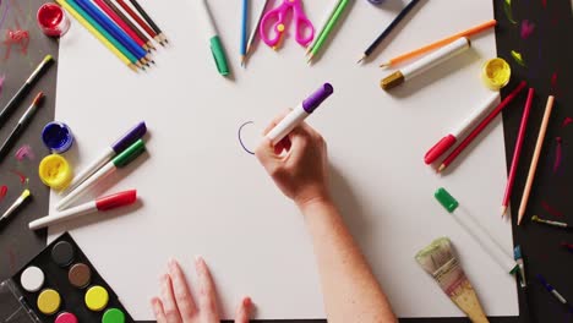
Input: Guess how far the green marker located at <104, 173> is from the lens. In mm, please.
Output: 1034mm
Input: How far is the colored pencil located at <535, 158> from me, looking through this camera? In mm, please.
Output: 1034mm
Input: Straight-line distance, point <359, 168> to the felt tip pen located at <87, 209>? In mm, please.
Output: 353mm
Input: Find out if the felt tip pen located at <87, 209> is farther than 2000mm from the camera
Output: No
